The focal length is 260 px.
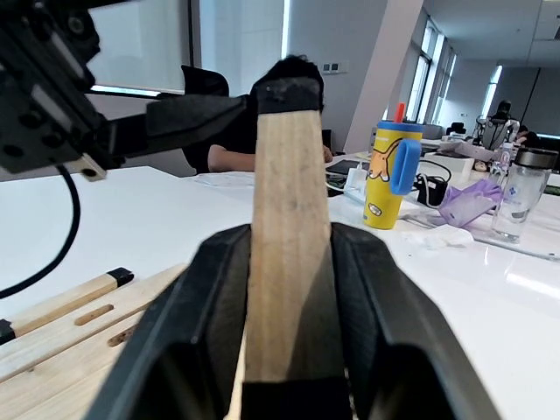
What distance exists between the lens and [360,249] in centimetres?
7.2

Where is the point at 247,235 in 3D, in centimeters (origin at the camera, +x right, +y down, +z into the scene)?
(-1.2, 0.4, 8.7)

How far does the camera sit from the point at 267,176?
10.3 cm

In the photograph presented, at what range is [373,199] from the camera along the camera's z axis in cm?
55.2

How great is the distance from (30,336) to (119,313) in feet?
0.214

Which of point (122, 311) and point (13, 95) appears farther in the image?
point (122, 311)

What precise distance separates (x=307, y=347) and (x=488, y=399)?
0.137 ft

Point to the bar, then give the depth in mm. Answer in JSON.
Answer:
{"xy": [285, 165], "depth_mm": 105}

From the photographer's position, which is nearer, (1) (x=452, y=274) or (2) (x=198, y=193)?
(1) (x=452, y=274)

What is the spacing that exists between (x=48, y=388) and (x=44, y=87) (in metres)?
0.188

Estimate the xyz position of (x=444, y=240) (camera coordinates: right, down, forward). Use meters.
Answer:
(0.309, 0.033, 0.511)

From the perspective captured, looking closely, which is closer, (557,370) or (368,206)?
(557,370)

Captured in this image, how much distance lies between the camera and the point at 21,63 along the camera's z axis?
4.41 inches

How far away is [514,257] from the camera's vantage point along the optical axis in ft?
1.581

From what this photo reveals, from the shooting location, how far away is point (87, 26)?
139 mm

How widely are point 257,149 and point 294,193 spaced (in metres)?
0.028

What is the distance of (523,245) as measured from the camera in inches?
21.05

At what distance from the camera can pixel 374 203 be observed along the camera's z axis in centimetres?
55.0
